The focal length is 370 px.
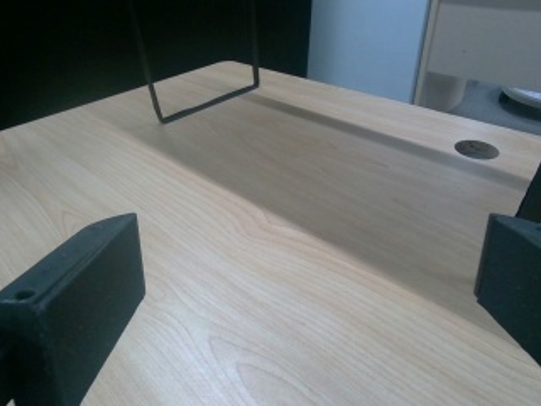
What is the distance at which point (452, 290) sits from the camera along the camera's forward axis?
306 millimetres

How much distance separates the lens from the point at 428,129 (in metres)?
0.555

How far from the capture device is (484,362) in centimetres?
25.2

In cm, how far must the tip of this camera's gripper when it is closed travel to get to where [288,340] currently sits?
19.3

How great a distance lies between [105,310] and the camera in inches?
3.12

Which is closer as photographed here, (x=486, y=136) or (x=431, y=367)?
(x=431, y=367)

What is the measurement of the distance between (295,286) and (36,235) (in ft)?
0.958

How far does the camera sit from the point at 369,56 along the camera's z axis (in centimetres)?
178.4

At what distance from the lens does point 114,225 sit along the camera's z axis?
88 millimetres

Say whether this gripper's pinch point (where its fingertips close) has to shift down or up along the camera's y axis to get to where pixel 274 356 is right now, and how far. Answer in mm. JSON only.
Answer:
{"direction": "down", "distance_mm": 105}

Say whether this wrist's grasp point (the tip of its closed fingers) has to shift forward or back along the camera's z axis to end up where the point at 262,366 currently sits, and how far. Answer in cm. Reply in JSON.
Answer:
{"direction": "forward", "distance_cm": 15.1}

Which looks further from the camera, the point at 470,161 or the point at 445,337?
the point at 470,161

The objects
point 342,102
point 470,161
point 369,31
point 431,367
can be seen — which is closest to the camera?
point 431,367

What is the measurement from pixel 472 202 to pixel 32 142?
2.136 ft

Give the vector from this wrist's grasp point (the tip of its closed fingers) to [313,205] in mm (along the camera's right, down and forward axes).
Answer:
(38, -4, 305)

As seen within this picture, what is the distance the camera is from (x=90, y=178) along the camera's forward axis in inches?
19.77

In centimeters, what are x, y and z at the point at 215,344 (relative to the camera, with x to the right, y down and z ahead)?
(-4.2, 10.7, 28.0)

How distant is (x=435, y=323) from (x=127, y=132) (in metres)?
0.541

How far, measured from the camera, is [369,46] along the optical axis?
1.757 meters

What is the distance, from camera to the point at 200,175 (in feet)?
1.611

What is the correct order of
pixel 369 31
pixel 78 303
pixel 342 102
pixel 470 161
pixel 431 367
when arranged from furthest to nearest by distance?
pixel 369 31, pixel 342 102, pixel 470 161, pixel 431 367, pixel 78 303

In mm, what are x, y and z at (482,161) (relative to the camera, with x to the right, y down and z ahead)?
(274, -54, 469)

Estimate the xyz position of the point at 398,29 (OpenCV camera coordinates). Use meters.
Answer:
(0.568, -0.771, 1.621)

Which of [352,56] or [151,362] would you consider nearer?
[151,362]

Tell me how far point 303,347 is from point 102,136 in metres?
0.504

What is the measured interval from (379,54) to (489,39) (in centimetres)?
48.2

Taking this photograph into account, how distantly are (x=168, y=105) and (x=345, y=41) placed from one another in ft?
4.593
